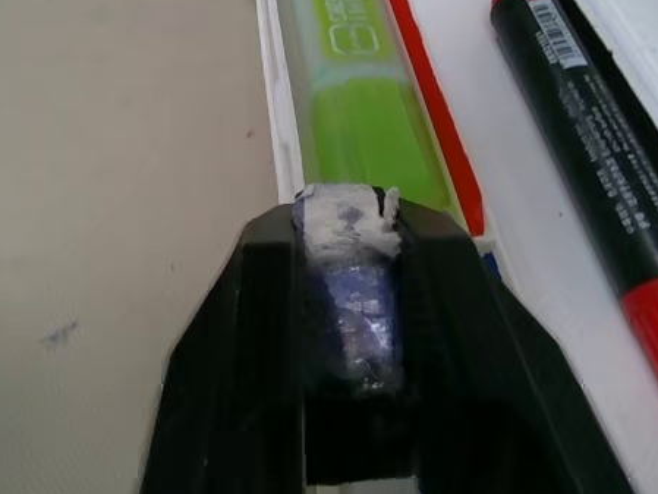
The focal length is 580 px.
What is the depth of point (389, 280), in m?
0.08
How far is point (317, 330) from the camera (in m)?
0.07
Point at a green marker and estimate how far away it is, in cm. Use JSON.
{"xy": [358, 110], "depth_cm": 13.7}
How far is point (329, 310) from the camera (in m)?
0.07
